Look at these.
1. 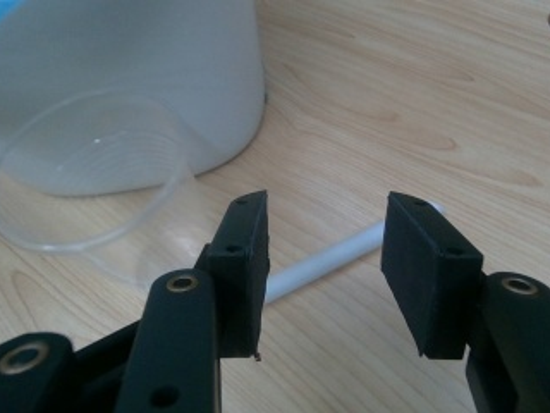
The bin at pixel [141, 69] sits 16.8 cm from the camera.
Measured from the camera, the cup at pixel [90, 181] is 22.6 cm away.
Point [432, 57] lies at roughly 27.3 cm from the camera.
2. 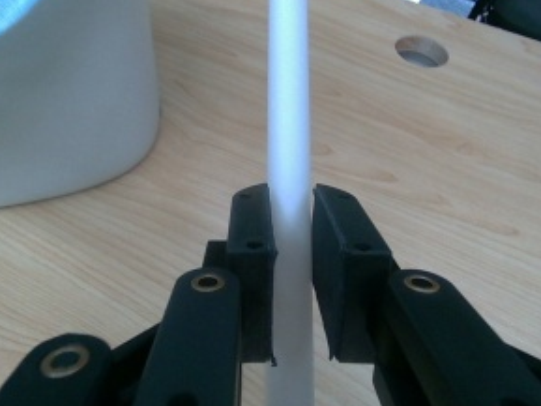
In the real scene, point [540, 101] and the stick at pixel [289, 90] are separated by 34.0 cm, point to point.
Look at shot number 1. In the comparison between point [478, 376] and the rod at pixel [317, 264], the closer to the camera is point [478, 376].
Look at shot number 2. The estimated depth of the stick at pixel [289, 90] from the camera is 10.9 cm.
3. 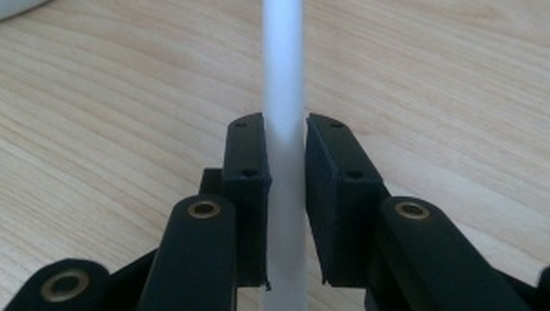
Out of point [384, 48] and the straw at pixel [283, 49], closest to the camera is the straw at pixel [283, 49].
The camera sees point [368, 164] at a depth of 8.3 cm.
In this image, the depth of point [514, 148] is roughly 17.9 cm.
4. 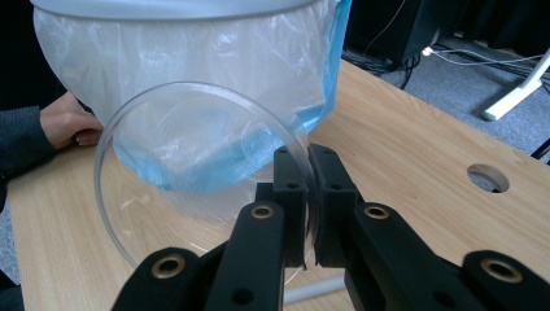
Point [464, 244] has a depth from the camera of 31.3 cm.
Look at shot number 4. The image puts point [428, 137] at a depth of 42.9 cm.
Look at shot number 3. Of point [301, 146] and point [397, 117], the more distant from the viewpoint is point [397, 117].
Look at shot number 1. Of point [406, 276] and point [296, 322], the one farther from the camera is point [296, 322].
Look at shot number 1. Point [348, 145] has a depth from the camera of 23.9 cm.
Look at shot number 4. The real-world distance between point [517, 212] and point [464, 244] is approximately 9.1 cm.
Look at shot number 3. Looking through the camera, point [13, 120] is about 15.8 cm away.
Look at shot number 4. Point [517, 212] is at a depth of 33.8 cm.
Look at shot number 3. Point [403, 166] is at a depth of 17.0 cm.
